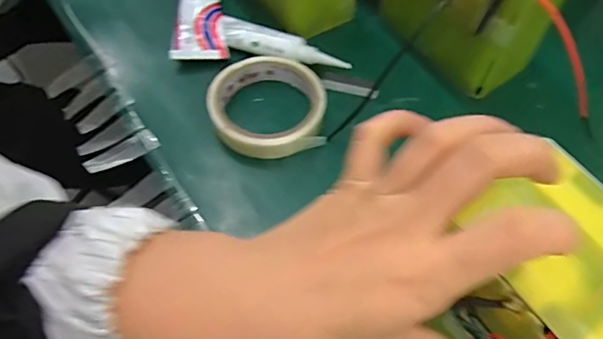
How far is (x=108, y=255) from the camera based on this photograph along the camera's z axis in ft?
0.55

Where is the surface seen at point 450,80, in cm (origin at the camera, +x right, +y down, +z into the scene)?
(13.8, -8.1, 41.3)

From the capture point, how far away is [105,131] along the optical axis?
38.9 centimetres

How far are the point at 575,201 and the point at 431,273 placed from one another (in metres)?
0.09

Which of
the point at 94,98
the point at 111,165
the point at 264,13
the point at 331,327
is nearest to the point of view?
the point at 331,327

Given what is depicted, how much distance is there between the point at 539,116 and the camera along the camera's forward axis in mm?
407

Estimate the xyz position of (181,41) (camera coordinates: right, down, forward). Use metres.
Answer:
(-0.104, -0.112, 0.422)

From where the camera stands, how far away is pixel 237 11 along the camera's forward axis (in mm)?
464

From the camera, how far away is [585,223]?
186 mm

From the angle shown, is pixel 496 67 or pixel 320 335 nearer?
pixel 320 335

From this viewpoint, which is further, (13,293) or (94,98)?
(94,98)

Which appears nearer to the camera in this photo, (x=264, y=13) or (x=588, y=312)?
(x=588, y=312)

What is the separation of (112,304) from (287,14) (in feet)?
1.11

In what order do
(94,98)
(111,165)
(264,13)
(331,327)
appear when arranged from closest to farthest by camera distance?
1. (331,327)
2. (111,165)
3. (94,98)
4. (264,13)

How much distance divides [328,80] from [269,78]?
5.4 centimetres

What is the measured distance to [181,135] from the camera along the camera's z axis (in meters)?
0.40

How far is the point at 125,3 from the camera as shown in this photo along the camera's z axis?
0.47 meters

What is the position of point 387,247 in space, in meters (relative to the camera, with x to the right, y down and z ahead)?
(0.031, 0.028, 0.157)

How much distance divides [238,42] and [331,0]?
0.09 m

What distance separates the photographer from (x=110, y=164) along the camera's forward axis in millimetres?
373

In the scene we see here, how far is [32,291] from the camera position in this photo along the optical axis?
164mm

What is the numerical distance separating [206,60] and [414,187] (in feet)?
1.01

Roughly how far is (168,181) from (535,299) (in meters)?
0.28
